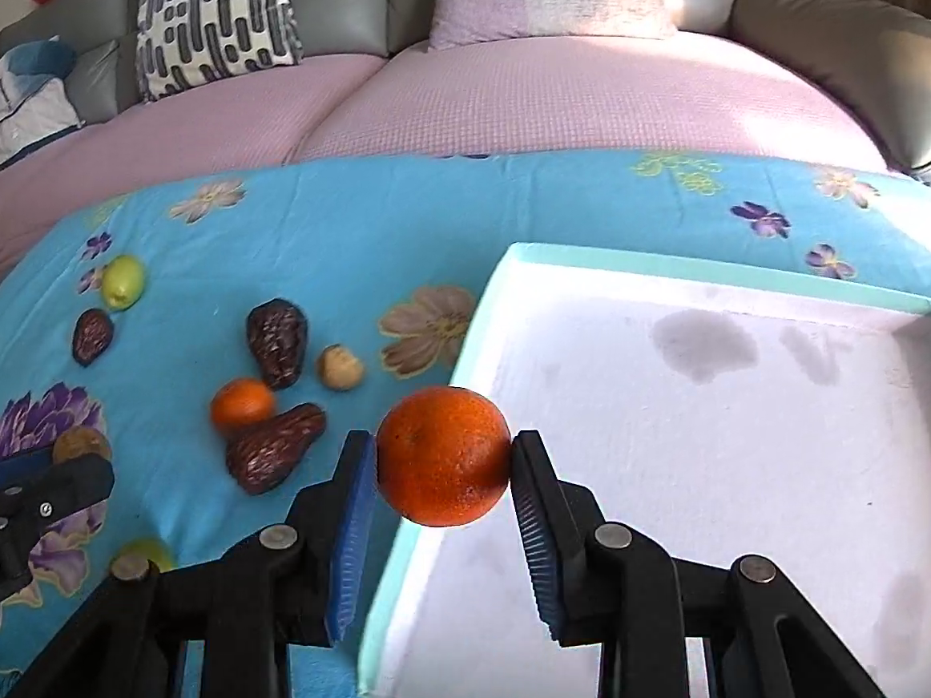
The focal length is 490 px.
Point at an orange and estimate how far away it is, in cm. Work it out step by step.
Pixel: (442, 441)
Edge pixels: (443, 386), (443, 526)
Size in the image = 526 - 386 = 140 px
Real size ≈ 3.7 cm
Depth = focal length × real size / size in the image = 490 × 3.7 / 140 = 12.9 cm
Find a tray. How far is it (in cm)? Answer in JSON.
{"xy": [803, 420], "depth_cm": 18.9}
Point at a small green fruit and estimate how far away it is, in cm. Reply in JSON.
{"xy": [122, 279], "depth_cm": 33.9}
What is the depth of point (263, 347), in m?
0.261
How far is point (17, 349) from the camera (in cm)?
32.8
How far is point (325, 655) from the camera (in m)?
0.158
